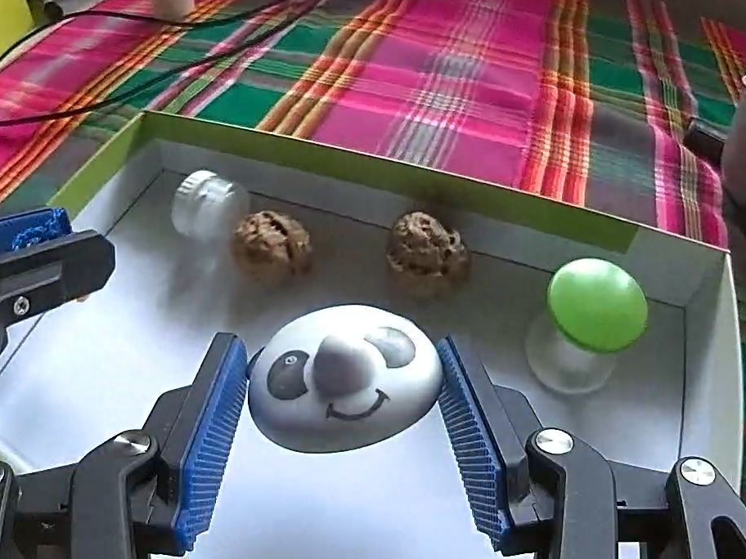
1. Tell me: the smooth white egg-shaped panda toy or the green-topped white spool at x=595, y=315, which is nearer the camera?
smooth white egg-shaped panda toy
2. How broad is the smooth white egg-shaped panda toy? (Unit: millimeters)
44
